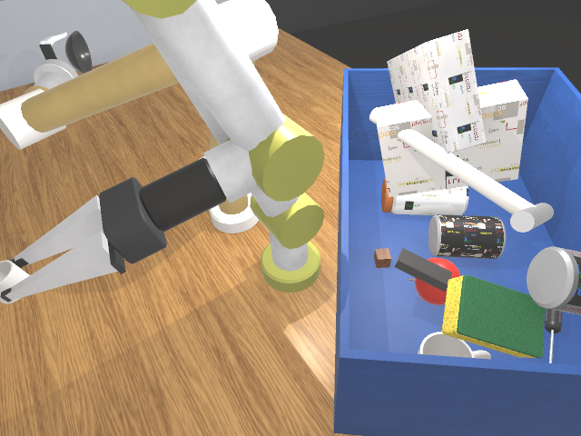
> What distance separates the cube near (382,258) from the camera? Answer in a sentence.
The cube near (382,258) appears at a camera distance of 27.0 inches.
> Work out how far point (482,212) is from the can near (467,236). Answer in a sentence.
distance from point (482,212) to the can near (467,236) is roughly 6.3 inches
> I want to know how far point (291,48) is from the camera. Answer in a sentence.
The depth of point (291,48) is 55.4 inches.
